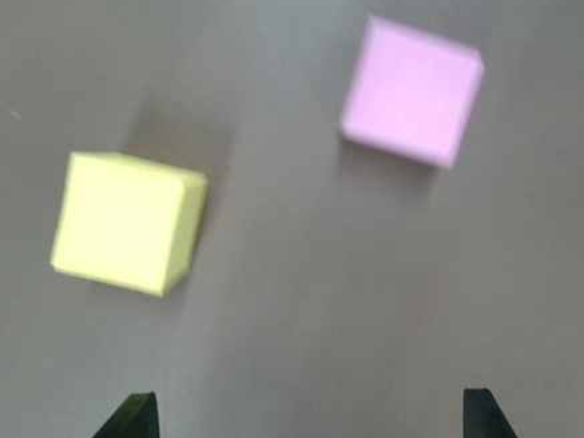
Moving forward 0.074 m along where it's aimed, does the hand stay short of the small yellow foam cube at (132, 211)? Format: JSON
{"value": true}
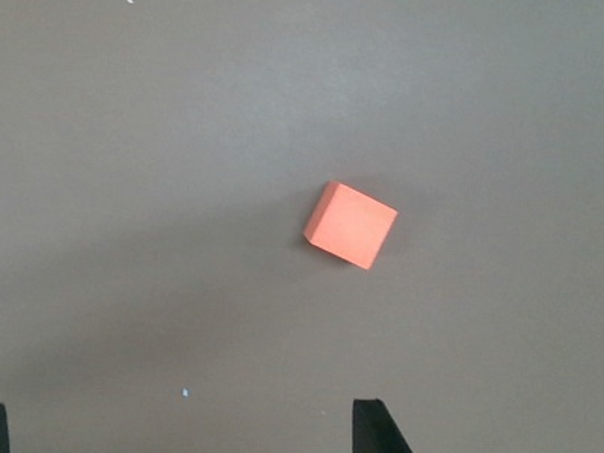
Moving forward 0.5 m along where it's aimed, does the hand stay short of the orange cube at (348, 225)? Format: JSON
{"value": false}
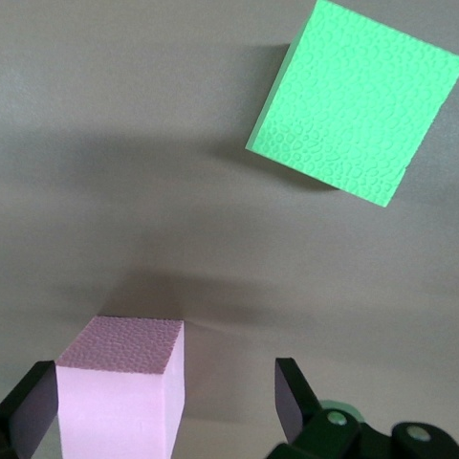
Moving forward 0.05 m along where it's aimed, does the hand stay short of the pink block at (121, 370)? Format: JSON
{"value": false}
